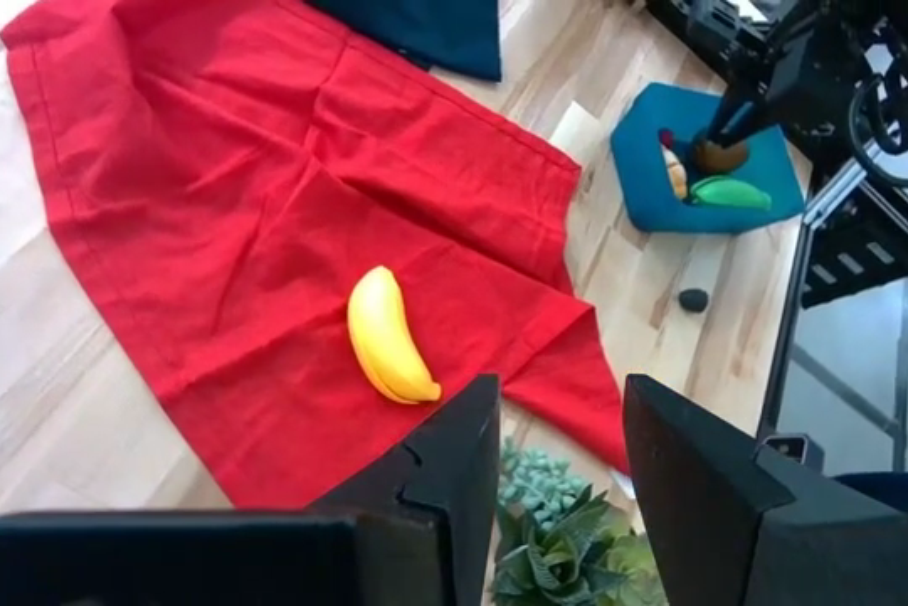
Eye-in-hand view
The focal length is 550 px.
Input: Please report the distance between the lens and the red cloth. [centimeters]
Output: about 36.6 centimetres
Input: the banana at <385, 350>, width
[centimeters]
Output: about 3.7 centimetres
Input: How far is the red cloth at <266, 162> from the banana at <385, 350> in centimeters?
Output: about 15.3 centimetres
Input: From end to end, how long is the banana at <385, 350> in centimeters?
Output: about 8.8 centimetres
